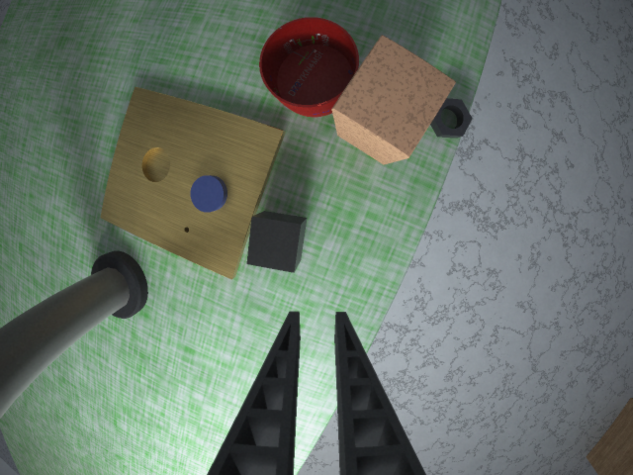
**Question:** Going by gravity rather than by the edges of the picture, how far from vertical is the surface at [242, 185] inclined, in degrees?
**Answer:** 90

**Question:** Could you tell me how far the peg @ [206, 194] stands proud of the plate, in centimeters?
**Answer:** 1.2

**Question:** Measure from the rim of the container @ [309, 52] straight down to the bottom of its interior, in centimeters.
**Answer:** 5.9

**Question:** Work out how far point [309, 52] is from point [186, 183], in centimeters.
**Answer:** 19.5

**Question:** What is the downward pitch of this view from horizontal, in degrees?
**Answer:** 78

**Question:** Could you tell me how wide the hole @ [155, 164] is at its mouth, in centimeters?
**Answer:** 4.0

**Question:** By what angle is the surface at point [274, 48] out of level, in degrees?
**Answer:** 89

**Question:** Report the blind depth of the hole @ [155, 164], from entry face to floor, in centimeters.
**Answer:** 1.0

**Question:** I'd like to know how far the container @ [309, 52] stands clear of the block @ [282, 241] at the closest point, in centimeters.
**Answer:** 10.4

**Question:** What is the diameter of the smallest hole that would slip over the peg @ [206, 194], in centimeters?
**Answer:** 3.9

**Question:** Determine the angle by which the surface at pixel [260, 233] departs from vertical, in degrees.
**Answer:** 90

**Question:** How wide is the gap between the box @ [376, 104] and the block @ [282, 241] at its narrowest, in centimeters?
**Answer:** 9.0

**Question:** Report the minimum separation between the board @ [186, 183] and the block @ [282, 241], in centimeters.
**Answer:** 0.7

